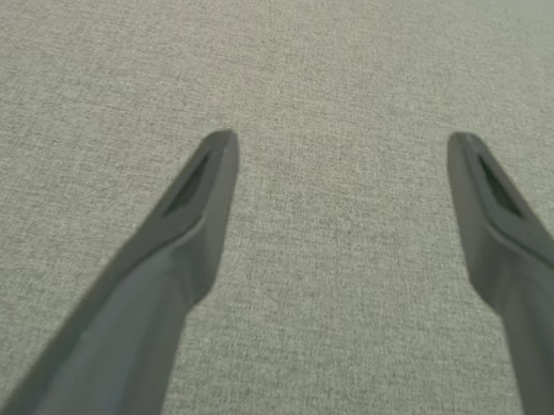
Depth of point (x=216, y=368) from the viewer?
A) 30 cm
B) 18 cm
C) 10 cm
Answer: B
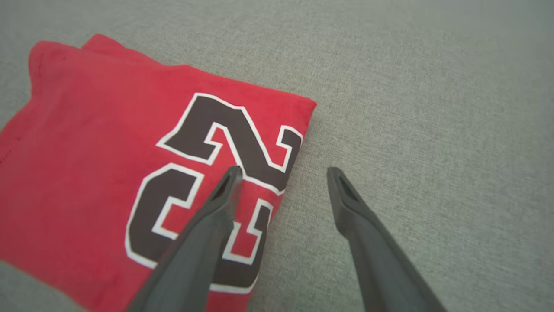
Depth of point (x=236, y=168) from the viewer?
A) 10 cm
B) 14 cm
Answer: A
